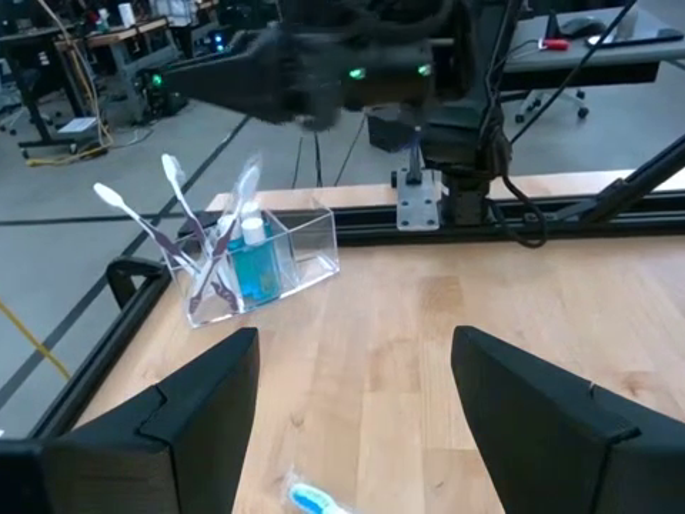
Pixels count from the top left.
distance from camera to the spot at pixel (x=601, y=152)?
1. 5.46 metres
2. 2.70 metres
2
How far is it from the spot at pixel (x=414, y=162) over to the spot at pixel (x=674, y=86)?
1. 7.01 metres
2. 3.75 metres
2
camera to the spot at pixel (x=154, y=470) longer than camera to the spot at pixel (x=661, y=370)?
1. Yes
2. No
2
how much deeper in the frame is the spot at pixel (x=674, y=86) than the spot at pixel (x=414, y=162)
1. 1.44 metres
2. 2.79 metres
2
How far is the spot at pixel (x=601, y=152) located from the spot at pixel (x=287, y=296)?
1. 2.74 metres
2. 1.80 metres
1
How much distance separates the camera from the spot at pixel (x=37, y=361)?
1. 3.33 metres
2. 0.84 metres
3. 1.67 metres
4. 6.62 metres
3
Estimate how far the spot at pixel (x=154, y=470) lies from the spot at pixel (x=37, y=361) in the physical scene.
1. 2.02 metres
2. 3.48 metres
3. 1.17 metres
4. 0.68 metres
1
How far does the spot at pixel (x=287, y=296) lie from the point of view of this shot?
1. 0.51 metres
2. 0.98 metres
1
